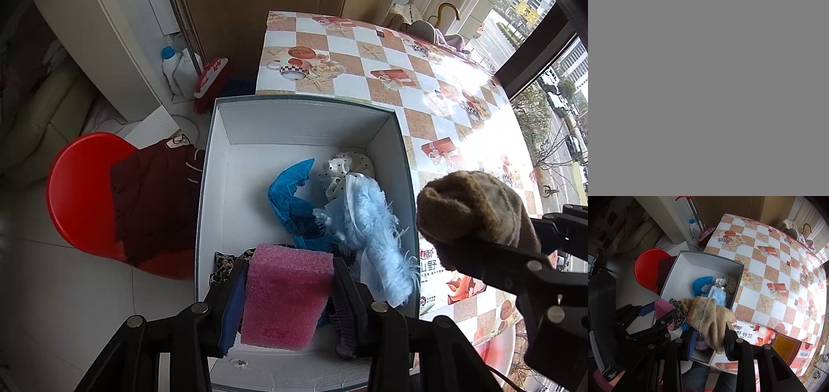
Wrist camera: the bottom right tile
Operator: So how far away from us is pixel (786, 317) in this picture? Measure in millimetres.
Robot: Roughly 266 millimetres.
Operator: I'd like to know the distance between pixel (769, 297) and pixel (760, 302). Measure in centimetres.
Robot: Roughly 4.4 centimetres.
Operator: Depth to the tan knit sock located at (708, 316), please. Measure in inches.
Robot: Roughly 3.7 inches.
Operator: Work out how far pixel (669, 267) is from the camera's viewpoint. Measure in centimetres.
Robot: Roughly 64.0 centimetres.
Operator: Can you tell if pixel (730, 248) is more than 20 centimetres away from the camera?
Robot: Yes.
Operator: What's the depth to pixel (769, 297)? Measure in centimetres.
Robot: Roughly 29.1 centimetres.
